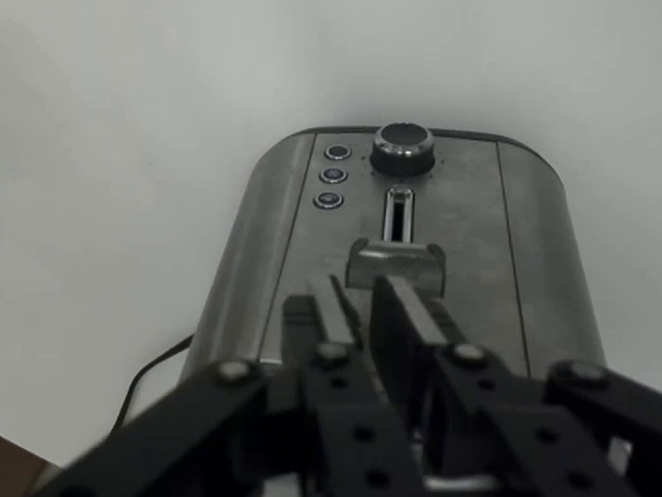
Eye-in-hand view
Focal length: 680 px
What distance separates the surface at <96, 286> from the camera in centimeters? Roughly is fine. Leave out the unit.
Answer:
44
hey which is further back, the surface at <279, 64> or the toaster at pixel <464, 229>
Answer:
surface at <279, 64>
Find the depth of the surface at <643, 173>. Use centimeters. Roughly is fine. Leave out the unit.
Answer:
34
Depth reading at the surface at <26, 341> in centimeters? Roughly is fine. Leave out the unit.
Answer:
48
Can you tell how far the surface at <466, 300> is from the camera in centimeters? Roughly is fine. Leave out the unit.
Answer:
24
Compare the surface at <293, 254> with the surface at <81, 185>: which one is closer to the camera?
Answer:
surface at <293, 254>
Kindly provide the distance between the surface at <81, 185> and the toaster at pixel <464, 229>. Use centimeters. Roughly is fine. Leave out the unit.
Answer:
24
